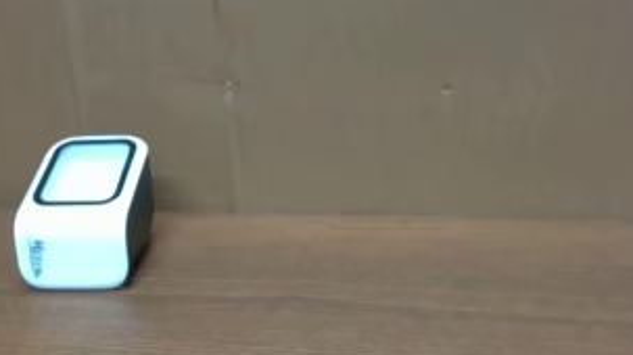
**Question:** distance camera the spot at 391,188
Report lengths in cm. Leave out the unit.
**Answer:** 61.7

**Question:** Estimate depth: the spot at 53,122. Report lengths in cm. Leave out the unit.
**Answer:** 64.8

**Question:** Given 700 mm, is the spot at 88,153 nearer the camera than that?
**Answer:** Yes

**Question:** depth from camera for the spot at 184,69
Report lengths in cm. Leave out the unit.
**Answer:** 61.1

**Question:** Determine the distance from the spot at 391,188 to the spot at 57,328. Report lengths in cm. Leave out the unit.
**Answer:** 30.9

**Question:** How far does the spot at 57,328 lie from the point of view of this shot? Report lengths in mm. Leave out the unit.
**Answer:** 465

